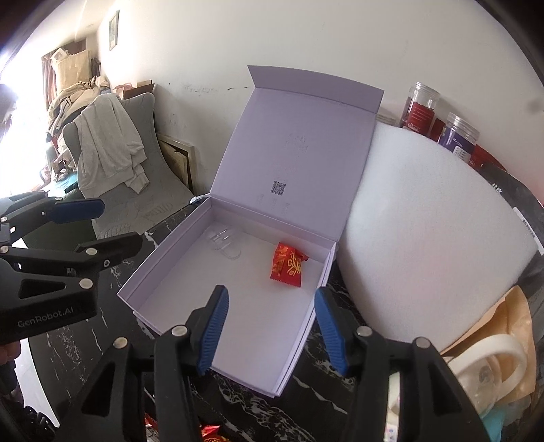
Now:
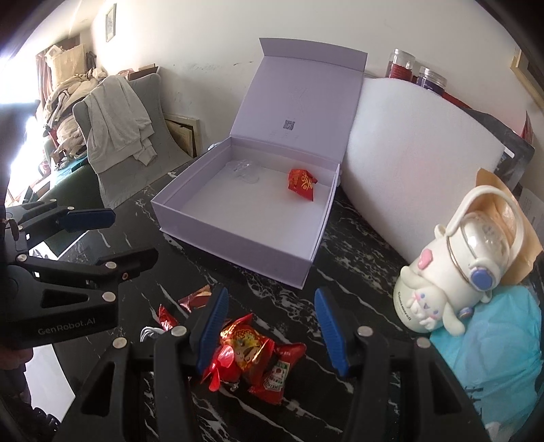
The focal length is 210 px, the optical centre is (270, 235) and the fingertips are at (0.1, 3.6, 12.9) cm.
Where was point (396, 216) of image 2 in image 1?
[392, 317]
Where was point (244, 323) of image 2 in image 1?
[213, 433]
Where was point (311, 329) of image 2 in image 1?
[278, 433]
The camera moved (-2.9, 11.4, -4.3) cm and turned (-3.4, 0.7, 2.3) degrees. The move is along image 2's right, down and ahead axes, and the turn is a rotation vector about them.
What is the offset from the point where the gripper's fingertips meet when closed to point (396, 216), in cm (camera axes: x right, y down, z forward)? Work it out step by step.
Same point in image 1: (392, 317)
Lens distortion: too large to triangulate
Depth by eye ≈ 27.4 cm
Right of the camera ≈ 18.9 cm
Down from the camera ≈ -2.8 cm
Offset = (right, down, depth) − fingertips = (18.9, -2.8, 27.4) − (0.1, 3.6, 12.9) = (18.8, -6.4, 14.5) cm
Between the fingers? no
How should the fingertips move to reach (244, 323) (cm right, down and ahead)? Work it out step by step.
Same point in image 1: (213, 433)
Lens distortion: too large to triangulate
Depth by eye ≈ 19.0 cm
Right of the camera ≈ -2.5 cm
Down from the camera ≈ 8.6 cm
Offset = (right, down, depth) − fingertips = (-2.5, 8.6, 19.0) − (0.1, 3.6, 12.9) = (-2.6, 5.0, 6.1) cm
Between the fingers? no
